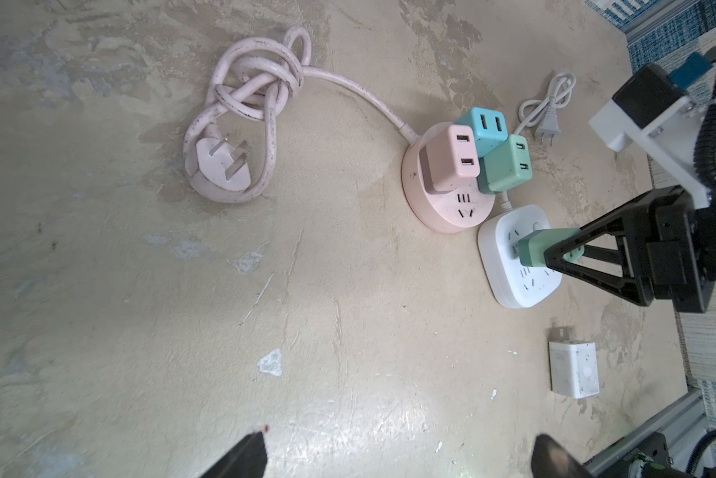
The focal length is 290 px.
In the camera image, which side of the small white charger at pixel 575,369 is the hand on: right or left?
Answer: left
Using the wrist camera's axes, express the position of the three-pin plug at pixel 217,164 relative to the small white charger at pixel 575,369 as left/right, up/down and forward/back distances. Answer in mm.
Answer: left 318 millimeters, up 178 millimeters, back 151 millimeters
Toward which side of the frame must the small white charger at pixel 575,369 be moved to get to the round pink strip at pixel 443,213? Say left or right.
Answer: left
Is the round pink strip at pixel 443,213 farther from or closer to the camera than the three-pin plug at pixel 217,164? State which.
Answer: farther
